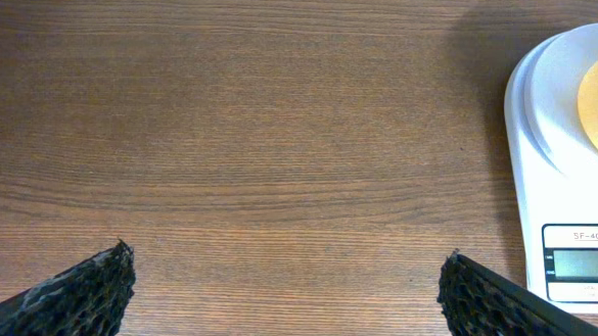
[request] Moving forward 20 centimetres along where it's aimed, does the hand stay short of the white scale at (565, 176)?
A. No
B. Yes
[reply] A
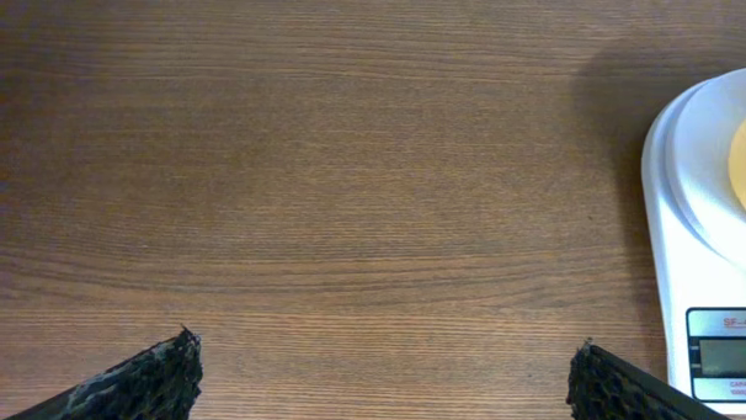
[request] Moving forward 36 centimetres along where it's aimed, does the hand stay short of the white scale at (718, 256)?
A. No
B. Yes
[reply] A
